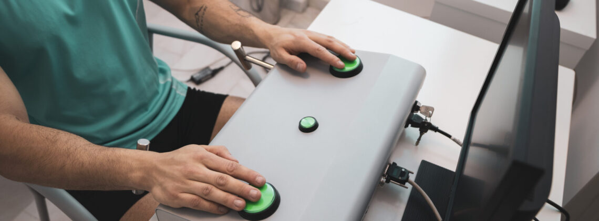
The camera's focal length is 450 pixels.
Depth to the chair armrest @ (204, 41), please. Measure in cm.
96.9
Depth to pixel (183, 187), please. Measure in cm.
64.0
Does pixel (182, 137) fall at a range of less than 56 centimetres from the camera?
Nope.
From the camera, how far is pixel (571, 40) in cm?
106.8
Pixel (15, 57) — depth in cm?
76.5
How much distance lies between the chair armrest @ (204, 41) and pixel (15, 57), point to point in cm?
35.0
